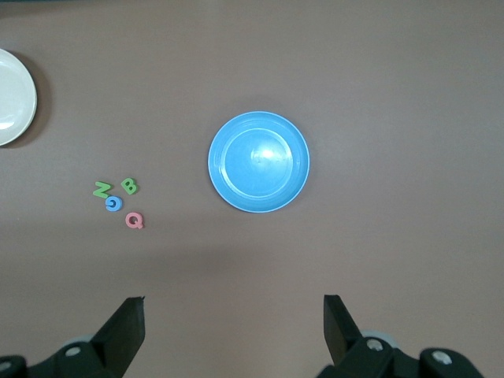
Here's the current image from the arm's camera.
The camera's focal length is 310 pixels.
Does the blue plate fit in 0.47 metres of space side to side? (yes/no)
yes

